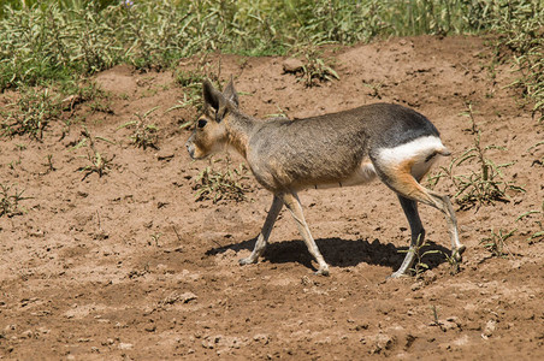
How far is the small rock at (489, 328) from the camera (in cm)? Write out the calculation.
Edges: (493, 320), (484, 339)
Real size ~ 15.4 cm
Size in the image = sqrt((493 - 484)**2 + (339 - 320)**2) = 21 px
Focal length ~ 1450 px
Depth = focal length * real size / size in the image = 1450 * 15.4 / 21 = 1063.3 cm
